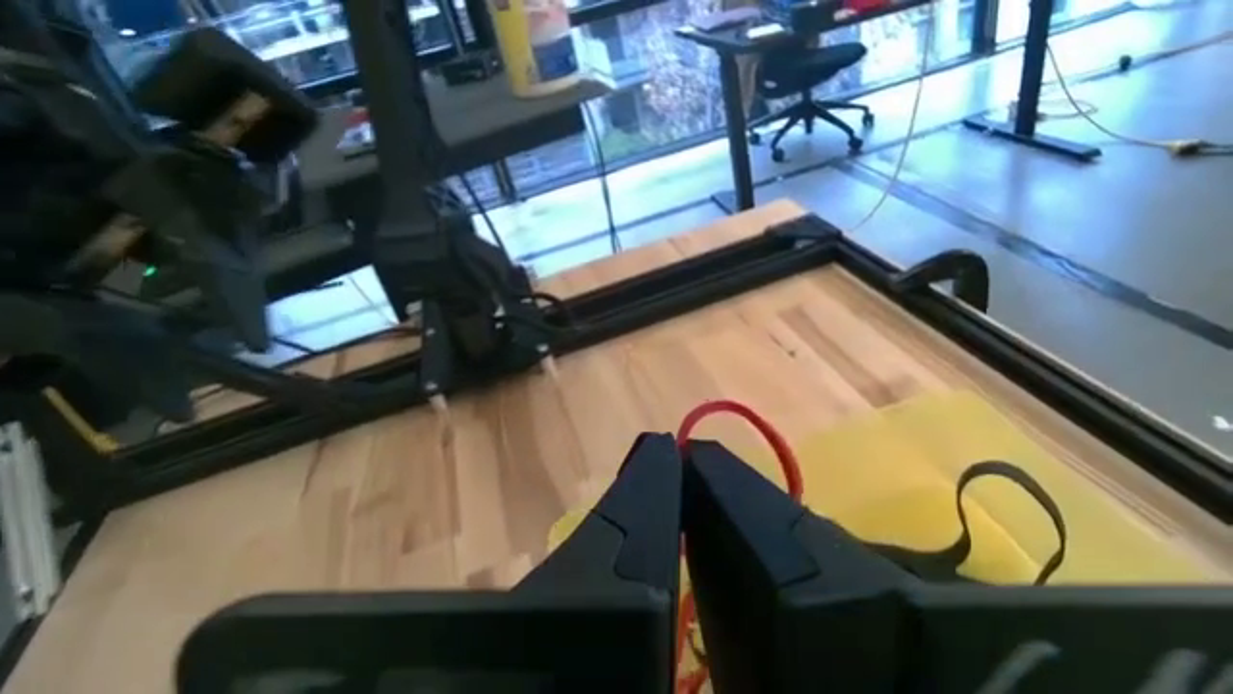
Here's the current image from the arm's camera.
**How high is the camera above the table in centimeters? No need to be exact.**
Around 33 cm.

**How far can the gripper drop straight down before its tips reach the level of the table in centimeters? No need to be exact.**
Around 25 cm.

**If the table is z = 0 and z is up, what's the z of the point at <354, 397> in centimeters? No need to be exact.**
Around 2 cm.

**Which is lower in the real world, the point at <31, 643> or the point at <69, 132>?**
The point at <31, 643>.

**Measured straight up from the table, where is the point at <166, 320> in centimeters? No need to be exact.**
Around 23 cm.

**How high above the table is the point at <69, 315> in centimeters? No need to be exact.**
Around 25 cm.

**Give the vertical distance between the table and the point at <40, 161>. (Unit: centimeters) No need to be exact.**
Around 30 cm.

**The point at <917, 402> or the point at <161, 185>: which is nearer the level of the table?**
The point at <917, 402>.

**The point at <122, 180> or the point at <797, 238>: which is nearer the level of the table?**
The point at <797, 238>.

